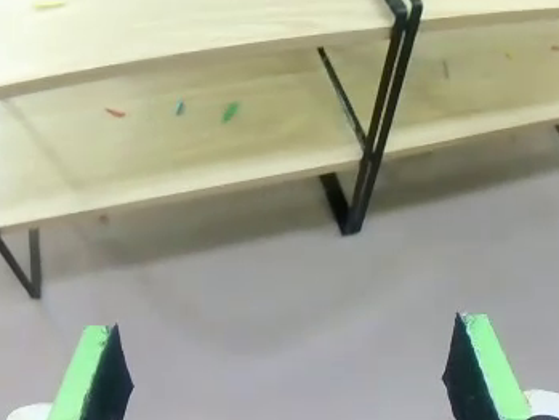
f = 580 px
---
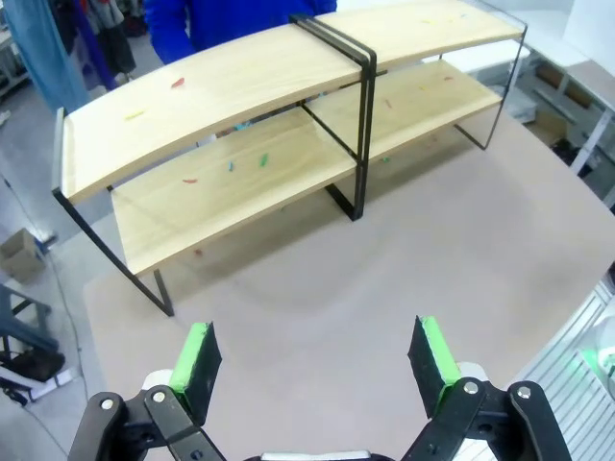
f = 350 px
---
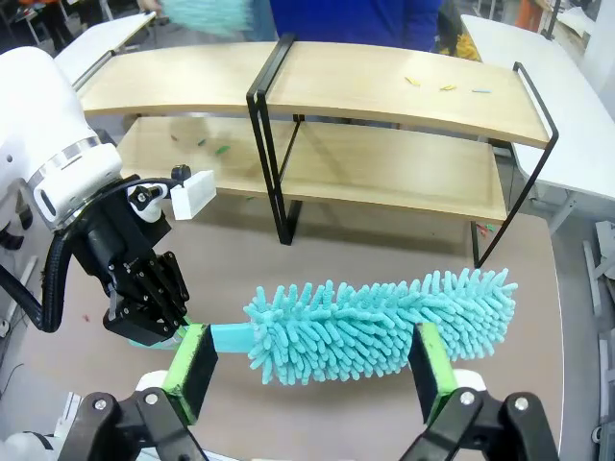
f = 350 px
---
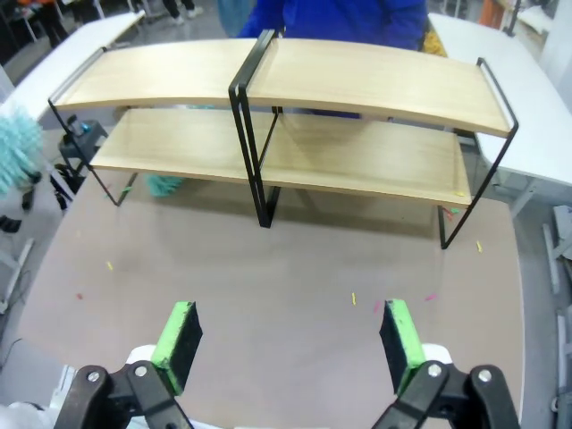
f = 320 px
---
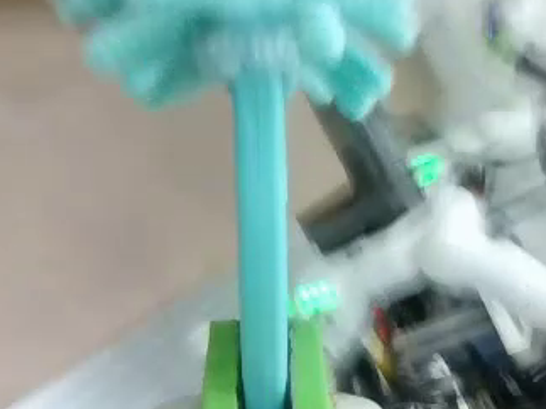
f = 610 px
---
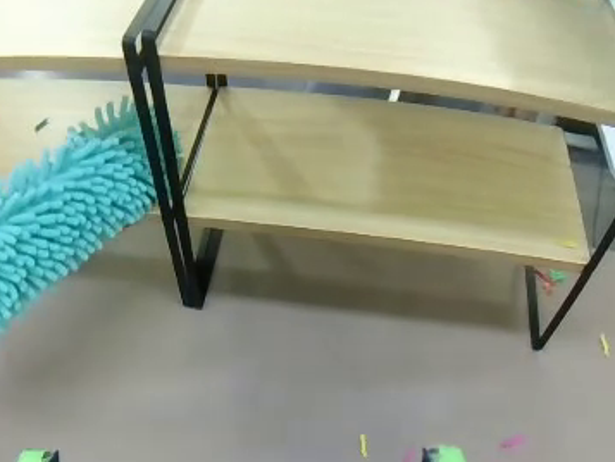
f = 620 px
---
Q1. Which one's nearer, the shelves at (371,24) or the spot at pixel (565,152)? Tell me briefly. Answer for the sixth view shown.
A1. Looks like the shelves at (371,24).

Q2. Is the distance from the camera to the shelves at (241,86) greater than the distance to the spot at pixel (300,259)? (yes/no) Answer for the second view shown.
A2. No

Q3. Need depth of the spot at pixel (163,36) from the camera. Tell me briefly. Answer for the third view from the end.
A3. 3.052 m.

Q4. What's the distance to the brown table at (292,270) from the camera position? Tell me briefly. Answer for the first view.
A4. It's 0.715 m away.

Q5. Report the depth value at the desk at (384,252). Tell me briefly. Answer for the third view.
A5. Close to 0.690 m.

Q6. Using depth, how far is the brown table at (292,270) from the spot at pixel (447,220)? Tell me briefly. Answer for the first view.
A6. It's about 0.224 m.

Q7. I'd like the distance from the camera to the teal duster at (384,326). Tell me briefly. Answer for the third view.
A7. Somewhere near 0.308 m.

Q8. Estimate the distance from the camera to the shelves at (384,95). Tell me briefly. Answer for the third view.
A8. 0.425 m or so.

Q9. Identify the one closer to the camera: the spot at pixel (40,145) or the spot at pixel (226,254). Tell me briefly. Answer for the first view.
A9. Going with the spot at pixel (40,145).

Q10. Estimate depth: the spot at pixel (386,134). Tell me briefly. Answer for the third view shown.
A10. 0.645 m.

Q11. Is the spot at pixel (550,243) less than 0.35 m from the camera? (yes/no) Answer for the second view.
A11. No

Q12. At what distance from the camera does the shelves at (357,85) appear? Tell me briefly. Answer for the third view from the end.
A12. Its depth is about 0.431 m.

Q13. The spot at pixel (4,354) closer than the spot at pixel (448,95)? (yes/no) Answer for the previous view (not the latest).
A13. Yes

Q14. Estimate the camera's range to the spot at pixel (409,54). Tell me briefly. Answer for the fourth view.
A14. It's about 0.483 m away.

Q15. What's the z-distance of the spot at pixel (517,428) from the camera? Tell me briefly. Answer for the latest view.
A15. Roughly 0.621 m from the viewpoint.

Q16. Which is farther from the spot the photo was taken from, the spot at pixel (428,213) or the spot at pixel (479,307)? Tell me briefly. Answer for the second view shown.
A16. The spot at pixel (428,213) is deeper.

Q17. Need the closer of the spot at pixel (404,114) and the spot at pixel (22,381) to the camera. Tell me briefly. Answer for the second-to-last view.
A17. The spot at pixel (22,381) is nearer.

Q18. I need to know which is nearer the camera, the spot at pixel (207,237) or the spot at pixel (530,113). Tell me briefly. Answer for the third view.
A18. The spot at pixel (530,113), it seems.

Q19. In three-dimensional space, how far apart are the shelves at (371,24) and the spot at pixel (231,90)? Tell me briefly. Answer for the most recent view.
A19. Close to 0.266 m.

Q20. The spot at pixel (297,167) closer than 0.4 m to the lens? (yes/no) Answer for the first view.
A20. No

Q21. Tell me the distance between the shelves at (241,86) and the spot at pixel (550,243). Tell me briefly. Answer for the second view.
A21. approx 0.689 m

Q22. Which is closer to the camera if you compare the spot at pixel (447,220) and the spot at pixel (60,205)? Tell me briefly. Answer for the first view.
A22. It's the spot at pixel (60,205).

